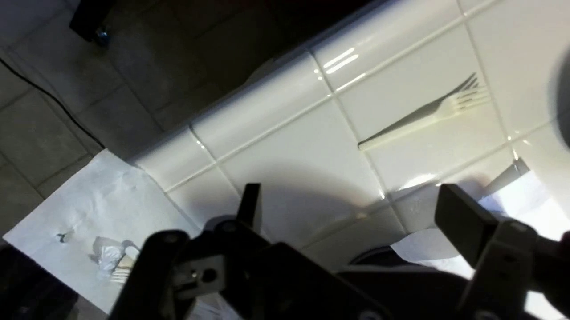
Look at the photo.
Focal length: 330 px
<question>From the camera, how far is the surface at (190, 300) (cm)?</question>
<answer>11.3cm</answer>
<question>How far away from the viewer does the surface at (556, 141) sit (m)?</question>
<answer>0.392m</answer>
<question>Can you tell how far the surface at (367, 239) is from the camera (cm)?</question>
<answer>42.4cm</answer>
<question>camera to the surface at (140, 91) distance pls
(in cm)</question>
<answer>125.9cm</answer>
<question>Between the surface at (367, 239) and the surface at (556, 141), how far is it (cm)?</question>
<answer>25.4cm</answer>
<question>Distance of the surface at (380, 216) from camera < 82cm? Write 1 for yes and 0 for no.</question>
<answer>1</answer>
